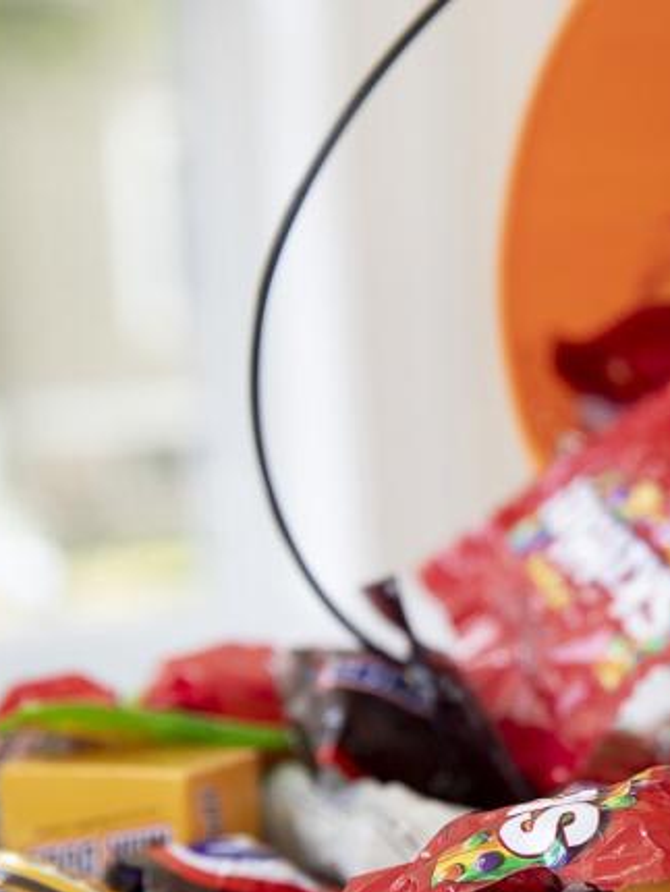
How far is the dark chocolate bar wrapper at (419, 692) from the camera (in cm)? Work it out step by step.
Edge pixels: (373, 583), (529, 797)
Actual size ≈ 4.8 cm
Size in the image = √((529 - 373)² + (797 - 583)²) = 265 px
Focal length ≈ 3010 px
Distance = focal length · actual size / size in the image = 3010 · 4.8 / 265 = 54.5 cm
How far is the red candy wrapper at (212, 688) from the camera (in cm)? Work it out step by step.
Edge pixels: (142, 692), (284, 712)
Actual size ≈ 2.8 cm
Size in the image = √((284 - 142)² + (712 - 692)²) = 143 px
Distance = focal length · actual size / size in the image = 3010 · 2.8 / 143 = 58.9 cm
